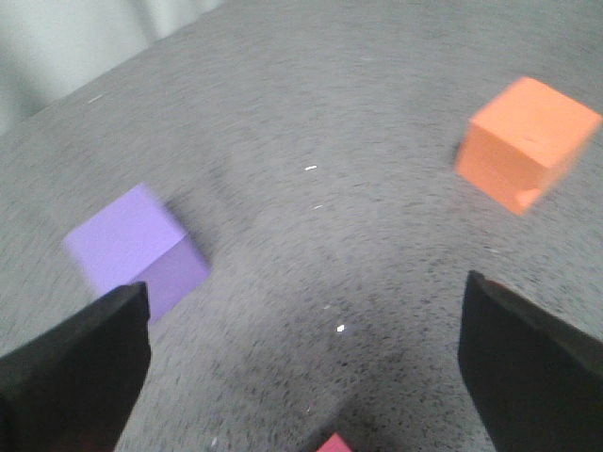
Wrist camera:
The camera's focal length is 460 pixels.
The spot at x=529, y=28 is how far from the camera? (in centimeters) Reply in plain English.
I'd estimate 44.5 cm.
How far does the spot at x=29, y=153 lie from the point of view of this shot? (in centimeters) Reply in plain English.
45.0 cm or so.
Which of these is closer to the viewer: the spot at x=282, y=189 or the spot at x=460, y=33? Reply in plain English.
Pretty sure it's the spot at x=282, y=189.
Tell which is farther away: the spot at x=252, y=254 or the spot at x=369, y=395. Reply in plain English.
The spot at x=252, y=254 lies farther out.
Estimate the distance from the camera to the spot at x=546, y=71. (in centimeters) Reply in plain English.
41.4 cm from the camera.
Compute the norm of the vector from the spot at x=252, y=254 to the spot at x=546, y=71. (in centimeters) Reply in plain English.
Looks like 30.6 cm.
